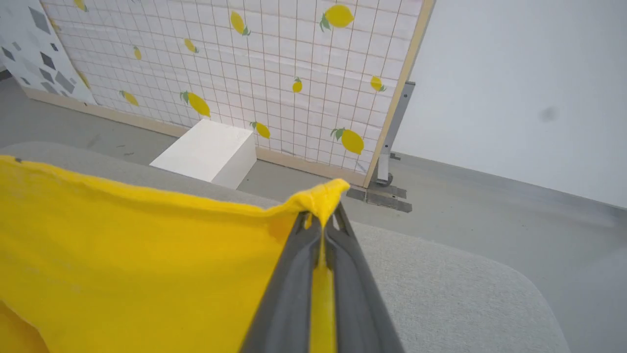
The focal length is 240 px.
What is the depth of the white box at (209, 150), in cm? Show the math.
Actual size ≈ 28.3 cm
Edges: (176, 141), (253, 163)
Apparent size = sqrt((253 - 176)^2 + (163 - 141)^2) = 80 px
Depth = focal length * actual size / apparent size = 240 * 28.3 / 80 = 84.9 cm
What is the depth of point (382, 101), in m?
0.706
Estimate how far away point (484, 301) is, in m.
0.332
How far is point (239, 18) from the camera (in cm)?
65.7
